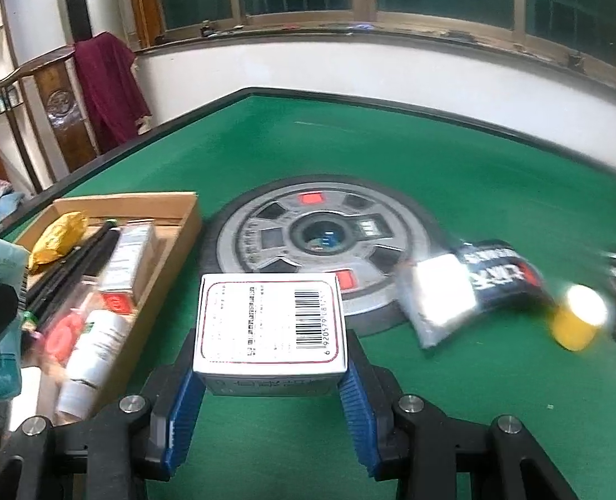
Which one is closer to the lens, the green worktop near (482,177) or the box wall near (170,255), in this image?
Between the green worktop near (482,177) and the box wall near (170,255), the one that comes first in depth is the box wall.
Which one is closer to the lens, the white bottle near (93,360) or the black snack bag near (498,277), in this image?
Between the white bottle near (93,360) and the black snack bag near (498,277), the one that comes first in depth is the white bottle.
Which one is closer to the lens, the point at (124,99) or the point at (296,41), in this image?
Between the point at (124,99) and the point at (296,41), the one that comes first in depth is the point at (124,99).
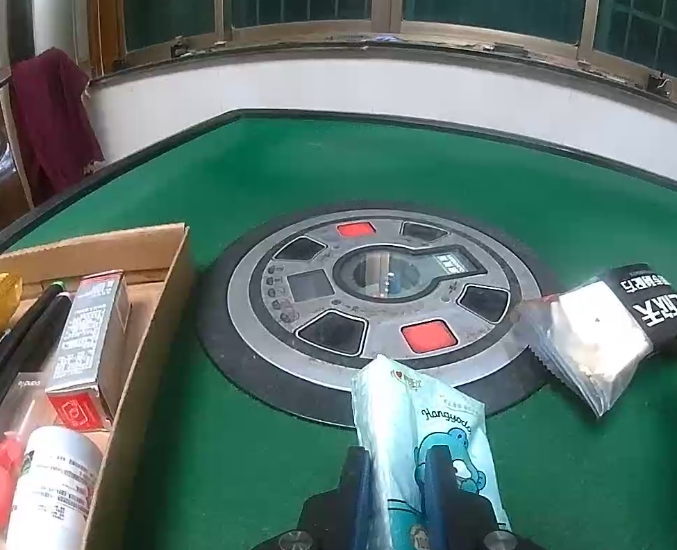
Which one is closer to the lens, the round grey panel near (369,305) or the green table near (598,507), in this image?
Between the round grey panel near (369,305) and the green table near (598,507), the one that comes first in depth is the green table.
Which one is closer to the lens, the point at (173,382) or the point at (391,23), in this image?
Between the point at (173,382) and the point at (391,23), the one that comes first in depth is the point at (173,382).
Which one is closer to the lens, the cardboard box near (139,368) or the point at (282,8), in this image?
Between the cardboard box near (139,368) and the point at (282,8), the one that comes first in depth is the cardboard box near (139,368).
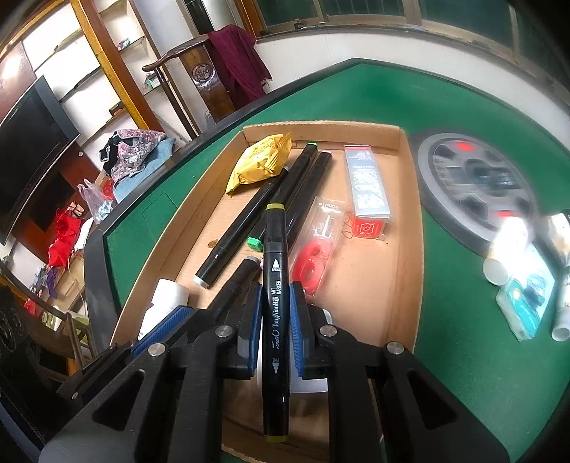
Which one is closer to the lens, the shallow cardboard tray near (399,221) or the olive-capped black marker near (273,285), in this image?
Between the shallow cardboard tray near (399,221) and the olive-capped black marker near (273,285), the one that comes first in depth is the olive-capped black marker.
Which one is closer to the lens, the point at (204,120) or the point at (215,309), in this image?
Between the point at (204,120) and the point at (215,309), the one that comes first in depth is the point at (215,309).
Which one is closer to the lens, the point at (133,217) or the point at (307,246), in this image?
Between the point at (133,217) and the point at (307,246), the one that comes first in depth is the point at (307,246).
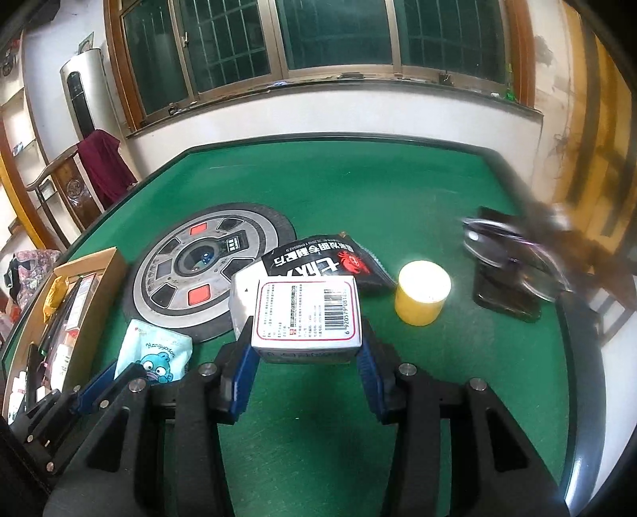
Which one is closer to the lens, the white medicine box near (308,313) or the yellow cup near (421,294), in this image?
Between the white medicine box near (308,313) and the yellow cup near (421,294), the one that comes first in depth is the white medicine box.
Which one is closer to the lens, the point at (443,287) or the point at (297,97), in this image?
Between the point at (443,287) and the point at (297,97), the one that comes first in depth is the point at (443,287).
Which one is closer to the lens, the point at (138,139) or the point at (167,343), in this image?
Between the point at (138,139) and the point at (167,343), the one that comes first in depth is the point at (167,343).
